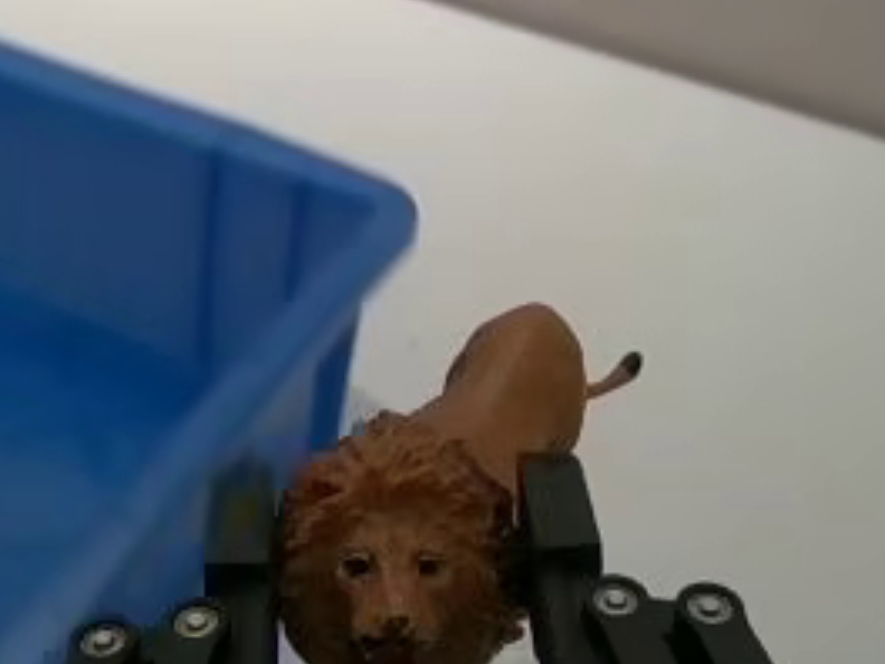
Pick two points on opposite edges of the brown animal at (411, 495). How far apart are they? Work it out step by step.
Actual span ~ 2.7 cm
Endpoints: (344, 436), (515, 587)
Span in the image = sqrt((515 - 344)**2 + (587 - 436)**2) = 228 px
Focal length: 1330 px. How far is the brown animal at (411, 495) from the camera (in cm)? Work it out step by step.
Depth = focal length * actual span / span in the image = 1330 * 2.7 / 228 = 15.8 cm
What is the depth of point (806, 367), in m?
0.387
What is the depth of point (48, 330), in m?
0.355
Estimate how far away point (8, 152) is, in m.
0.344
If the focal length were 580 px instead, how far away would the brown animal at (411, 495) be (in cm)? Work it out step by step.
Depth = focal length * actual span / span in the image = 580 * 2.7 / 228 = 6.9 cm
